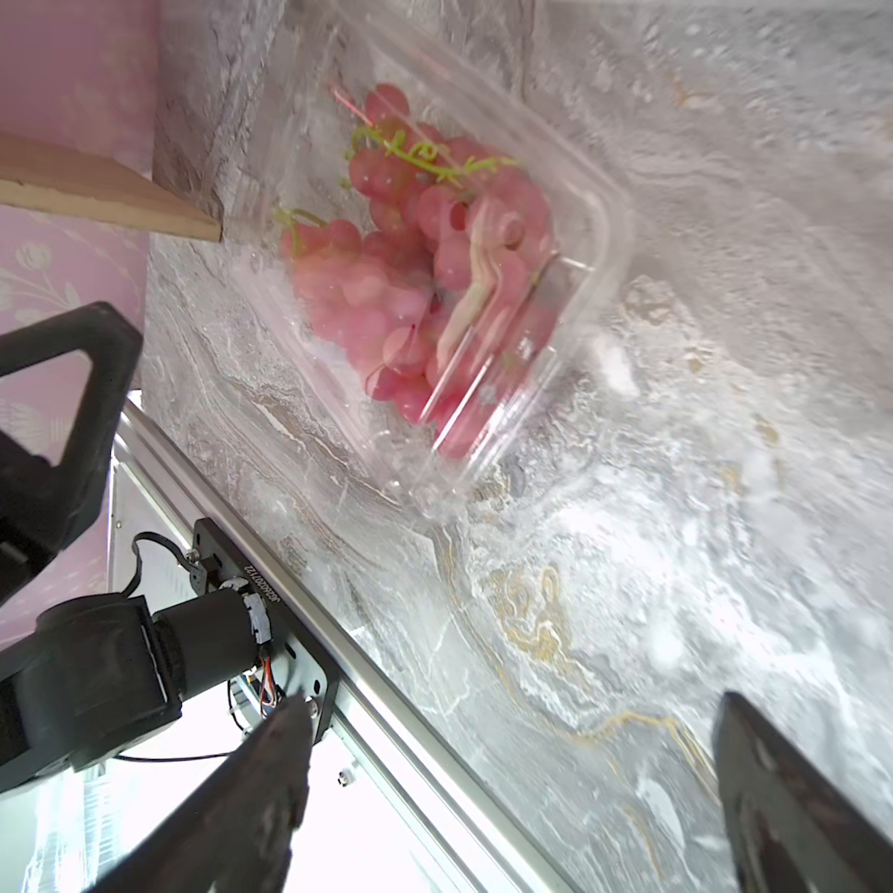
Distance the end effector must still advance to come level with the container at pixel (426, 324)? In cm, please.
About 14.0 centimeters.
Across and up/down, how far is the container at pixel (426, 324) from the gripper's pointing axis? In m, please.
Left by 0.033 meters and up by 0.035 meters.
